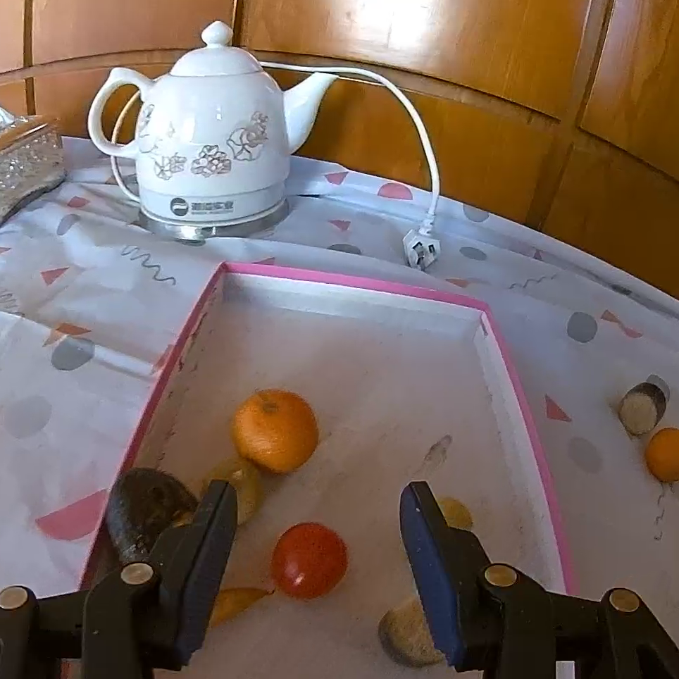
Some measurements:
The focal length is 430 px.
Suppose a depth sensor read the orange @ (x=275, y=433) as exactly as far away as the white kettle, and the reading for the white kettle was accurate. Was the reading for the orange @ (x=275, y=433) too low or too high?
too high

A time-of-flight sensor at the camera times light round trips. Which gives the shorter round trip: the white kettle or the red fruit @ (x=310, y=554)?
the red fruit

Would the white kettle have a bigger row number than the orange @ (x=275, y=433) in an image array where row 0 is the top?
no

